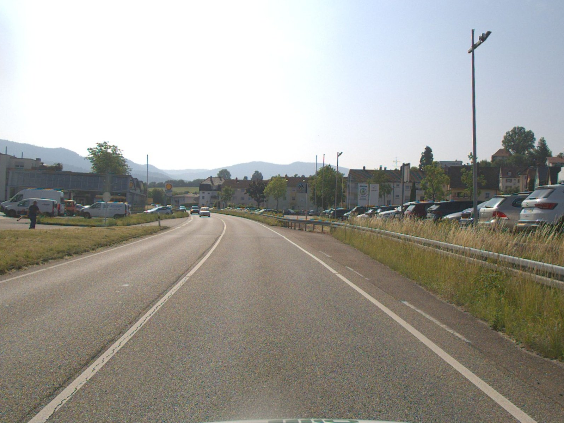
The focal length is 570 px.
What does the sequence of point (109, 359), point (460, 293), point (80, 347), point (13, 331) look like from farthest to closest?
1. point (460, 293)
2. point (13, 331)
3. point (80, 347)
4. point (109, 359)

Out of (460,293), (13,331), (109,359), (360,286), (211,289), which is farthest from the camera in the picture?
(360,286)

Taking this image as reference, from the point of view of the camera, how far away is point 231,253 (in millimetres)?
19987

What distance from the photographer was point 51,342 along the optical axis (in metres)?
6.61

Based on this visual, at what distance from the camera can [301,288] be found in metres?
11.4

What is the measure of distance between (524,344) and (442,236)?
822 centimetres

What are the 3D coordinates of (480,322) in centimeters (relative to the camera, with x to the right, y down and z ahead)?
(282, 150, 808)

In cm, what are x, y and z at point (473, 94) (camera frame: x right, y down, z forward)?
(579, -337, 1712)

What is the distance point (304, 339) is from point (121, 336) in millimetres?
2211

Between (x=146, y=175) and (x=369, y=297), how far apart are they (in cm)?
6908

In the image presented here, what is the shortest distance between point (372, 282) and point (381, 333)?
538cm

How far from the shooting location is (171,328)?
24.5ft

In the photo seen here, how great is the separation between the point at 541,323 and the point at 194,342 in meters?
4.26

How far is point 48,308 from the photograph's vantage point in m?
8.86

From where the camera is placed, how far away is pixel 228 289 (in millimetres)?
11126

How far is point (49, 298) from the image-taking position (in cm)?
989

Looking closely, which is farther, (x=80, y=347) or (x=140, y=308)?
(x=140, y=308)

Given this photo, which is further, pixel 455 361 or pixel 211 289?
pixel 211 289

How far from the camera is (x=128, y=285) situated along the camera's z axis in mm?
11610

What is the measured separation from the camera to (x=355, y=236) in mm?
26971

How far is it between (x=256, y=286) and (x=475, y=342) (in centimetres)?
552

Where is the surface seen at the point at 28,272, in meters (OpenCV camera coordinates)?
(-6.23, 1.44, 14.02)

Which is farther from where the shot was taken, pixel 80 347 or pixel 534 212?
pixel 534 212
